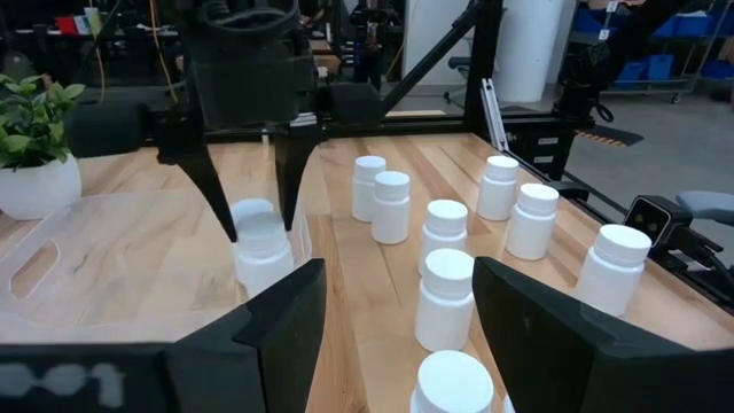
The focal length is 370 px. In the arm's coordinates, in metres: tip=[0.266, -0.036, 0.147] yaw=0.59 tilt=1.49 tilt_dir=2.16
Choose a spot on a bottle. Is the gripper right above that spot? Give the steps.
Bottle: at (533, 211)
Spot straight below the gripper: below the image
Error right in the image ≈ 0.147 m
Error up in the image ≈ 0.232 m
Image right, in the arm's axes = (cos(yaw), sin(yaw)) = (cos(0.59), sin(0.59)) = (0.831, 0.556)
Image up, in the arm's axes = (-sin(yaw), cos(yaw)) = (-0.556, 0.831)
Move = error right * image right + error up * image up = 0.147 * (0.831, 0.556) + 0.232 * (-0.556, 0.831) = (-0.007, 0.275) m
Target = tip + move = (0.266, -0.036) + (-0.007, 0.275) = (0.259, 0.239) m
Length of the move = sqrt((-0.007)^2 + 0.275^2) = 0.275 m
Lined up (within 0.02 m)? 0.275 >= 0.02, so no
